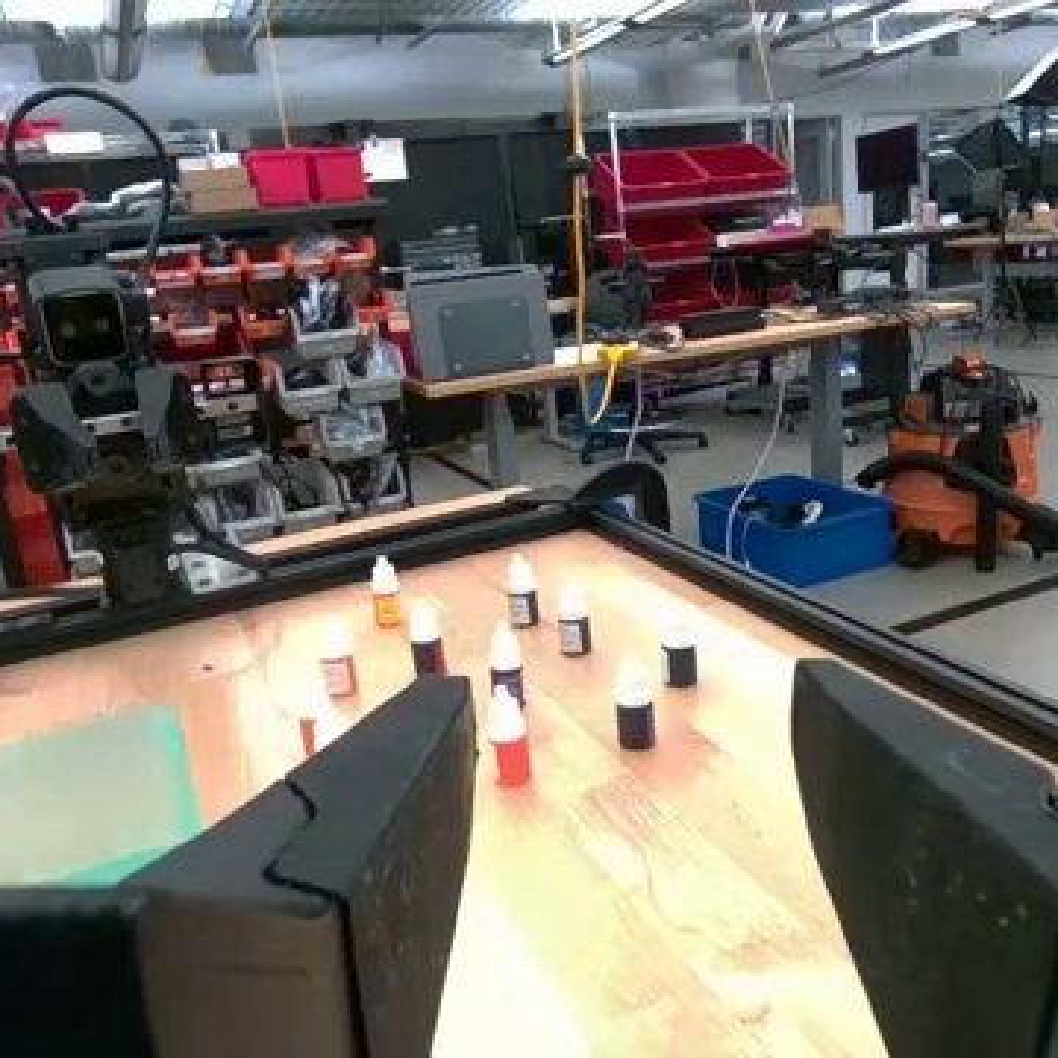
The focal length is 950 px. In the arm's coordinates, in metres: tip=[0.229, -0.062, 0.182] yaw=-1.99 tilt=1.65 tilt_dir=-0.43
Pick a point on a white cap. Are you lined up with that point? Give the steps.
White cap: at (504, 709)
Spot straight below the gripper: below the picture
Error right in the picture ≈ -0.049 m
Error up in the picture ≈ 0.316 m
Picture right, in the arm's axes = (cos(yaw), sin(yaw)) = (cos(-1.99), sin(-1.99)) = (-0.407, -0.913)
Picture up, in the arm's axes = (-sin(yaw), cos(yaw)) = (0.913, -0.407)
Move = error right × picture right + error up × picture up = -0.049 × (-0.407, -0.913) + 0.316 × (0.913, -0.407) = (0.308, -0.084) m
New position = tip + move = (0.229, -0.062) + (0.308, -0.084) = (0.537, -0.146) m
Length of the move = √(0.308² + (-0.084)²) = 0.319 m
Lined up (within 0.02 m)? 0.319 ≥ 0.02, so no
